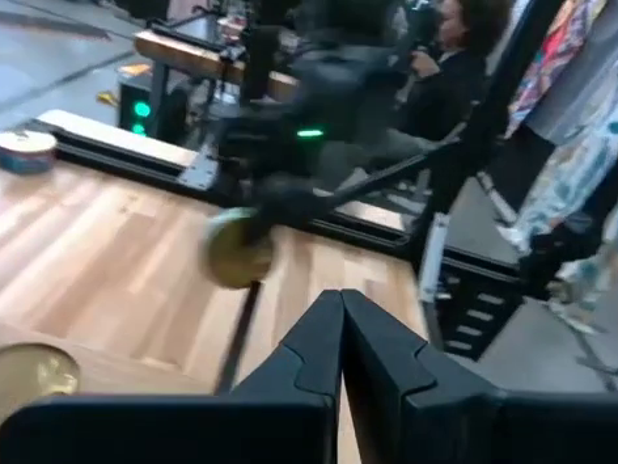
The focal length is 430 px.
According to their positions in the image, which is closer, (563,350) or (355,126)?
(355,126)

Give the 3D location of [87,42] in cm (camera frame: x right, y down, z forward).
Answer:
(-228.1, -194.4, 431.7)

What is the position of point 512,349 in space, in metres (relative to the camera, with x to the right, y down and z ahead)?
(1.000, 0.576, 2.073)

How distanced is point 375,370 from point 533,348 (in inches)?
95.04

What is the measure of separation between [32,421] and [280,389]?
31 mm

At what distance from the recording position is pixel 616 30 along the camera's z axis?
3181 mm

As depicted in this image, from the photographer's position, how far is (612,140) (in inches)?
113.09

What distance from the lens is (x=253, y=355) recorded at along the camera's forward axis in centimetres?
50.5

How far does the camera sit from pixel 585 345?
2274mm

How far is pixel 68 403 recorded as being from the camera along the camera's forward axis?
0.112ft

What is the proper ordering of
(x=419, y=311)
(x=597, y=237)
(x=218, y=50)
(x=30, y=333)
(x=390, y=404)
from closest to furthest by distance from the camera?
1. (x=390, y=404)
2. (x=30, y=333)
3. (x=419, y=311)
4. (x=597, y=237)
5. (x=218, y=50)

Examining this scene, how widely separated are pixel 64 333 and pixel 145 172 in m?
0.38

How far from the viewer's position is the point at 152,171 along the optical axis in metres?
0.77

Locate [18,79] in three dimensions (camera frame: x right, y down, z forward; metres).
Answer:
(-2.188, -1.151, 3.157)

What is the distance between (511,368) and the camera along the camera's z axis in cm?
194.7

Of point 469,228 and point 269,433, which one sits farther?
point 469,228

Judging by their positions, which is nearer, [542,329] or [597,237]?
[597,237]

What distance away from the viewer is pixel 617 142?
281.4 centimetres

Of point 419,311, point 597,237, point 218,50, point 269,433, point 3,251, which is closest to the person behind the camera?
point 269,433

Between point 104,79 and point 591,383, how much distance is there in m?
4.08

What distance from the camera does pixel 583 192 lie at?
2955mm

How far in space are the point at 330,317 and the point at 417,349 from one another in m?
0.02

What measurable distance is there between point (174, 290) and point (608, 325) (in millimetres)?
2766
